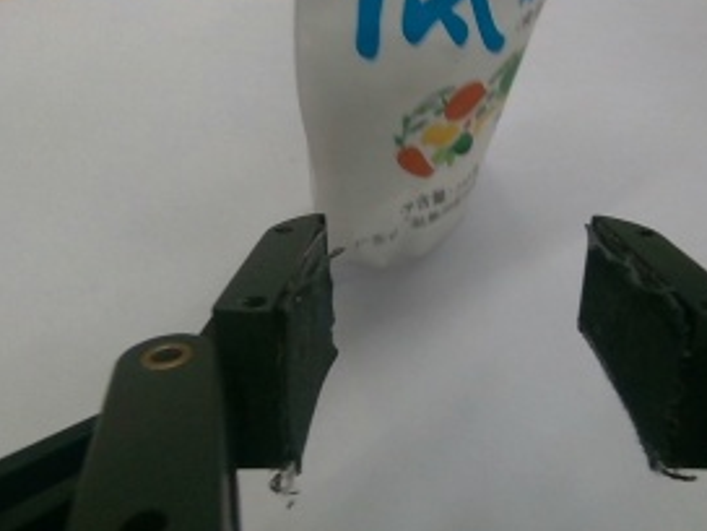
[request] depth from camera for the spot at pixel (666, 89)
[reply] 10.3 inches
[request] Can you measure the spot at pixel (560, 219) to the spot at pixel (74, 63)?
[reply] 8.7 inches
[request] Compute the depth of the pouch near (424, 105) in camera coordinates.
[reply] 5.7 inches
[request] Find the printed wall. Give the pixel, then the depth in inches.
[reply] printed wall not visible
